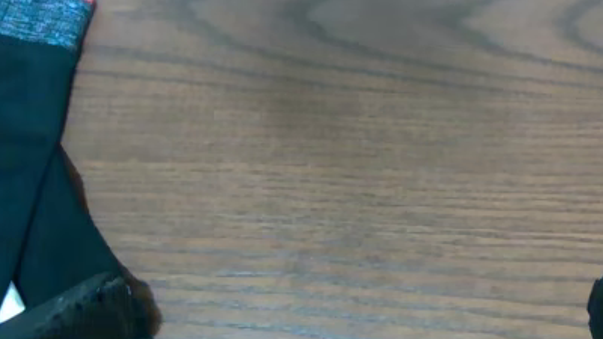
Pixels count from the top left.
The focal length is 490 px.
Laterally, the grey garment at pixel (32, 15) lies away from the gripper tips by 21.7 cm to the left.
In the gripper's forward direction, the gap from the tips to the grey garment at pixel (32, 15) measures 24.7 cm.
